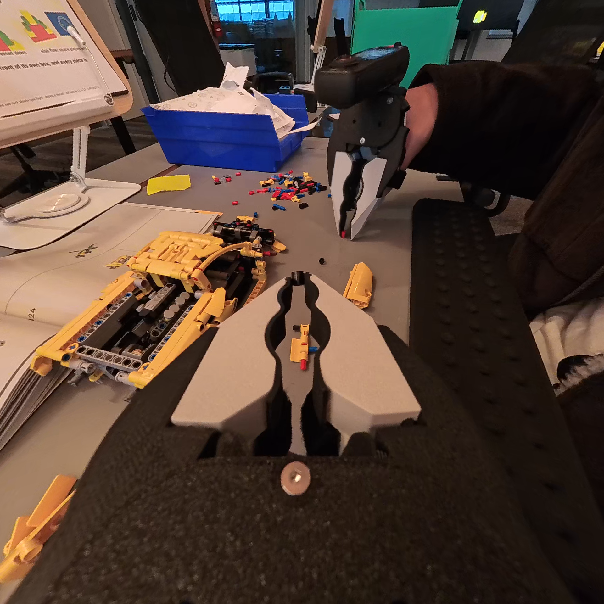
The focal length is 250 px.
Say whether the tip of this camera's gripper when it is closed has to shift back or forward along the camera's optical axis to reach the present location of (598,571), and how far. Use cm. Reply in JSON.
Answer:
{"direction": "back", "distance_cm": 3.2}

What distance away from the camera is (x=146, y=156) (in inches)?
24.23

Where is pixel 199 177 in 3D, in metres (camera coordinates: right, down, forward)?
(-0.210, -0.255, 0.520)

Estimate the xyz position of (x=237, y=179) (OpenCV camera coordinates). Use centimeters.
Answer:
(-13.0, -24.5, 50.9)

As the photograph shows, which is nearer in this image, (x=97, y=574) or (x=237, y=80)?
(x=97, y=574)

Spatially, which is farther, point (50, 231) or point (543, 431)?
point (50, 231)

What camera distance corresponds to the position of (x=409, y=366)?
0.079 metres

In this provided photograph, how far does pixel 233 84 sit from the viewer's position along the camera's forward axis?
0.601m

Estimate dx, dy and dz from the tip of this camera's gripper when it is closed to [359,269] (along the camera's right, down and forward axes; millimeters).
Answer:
(65, -23, 132)

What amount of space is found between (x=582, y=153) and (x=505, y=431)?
0.248 meters

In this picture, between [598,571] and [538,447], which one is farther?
[538,447]

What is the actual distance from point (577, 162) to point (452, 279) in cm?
13.6

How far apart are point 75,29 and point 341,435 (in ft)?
2.038

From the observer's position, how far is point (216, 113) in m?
0.467

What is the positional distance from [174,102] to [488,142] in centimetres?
58.8

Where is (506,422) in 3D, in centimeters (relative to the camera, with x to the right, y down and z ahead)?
(13.4, 7.9, 16.7)

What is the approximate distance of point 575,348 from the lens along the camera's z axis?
0.743 feet

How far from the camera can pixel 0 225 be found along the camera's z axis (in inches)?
15.39

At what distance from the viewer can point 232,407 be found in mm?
67

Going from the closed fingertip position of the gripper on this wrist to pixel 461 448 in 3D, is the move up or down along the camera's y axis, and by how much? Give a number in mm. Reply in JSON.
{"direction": "down", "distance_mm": 48}

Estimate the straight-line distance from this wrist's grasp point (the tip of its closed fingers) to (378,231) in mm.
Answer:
258

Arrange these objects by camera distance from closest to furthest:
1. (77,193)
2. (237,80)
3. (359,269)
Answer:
(359,269), (77,193), (237,80)

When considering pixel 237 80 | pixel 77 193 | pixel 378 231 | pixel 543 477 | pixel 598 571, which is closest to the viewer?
pixel 598 571

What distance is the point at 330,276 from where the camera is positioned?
0.301 meters

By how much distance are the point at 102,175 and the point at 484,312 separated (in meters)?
0.719

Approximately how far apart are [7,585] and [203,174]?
0.575 meters

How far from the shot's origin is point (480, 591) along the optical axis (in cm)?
3.8
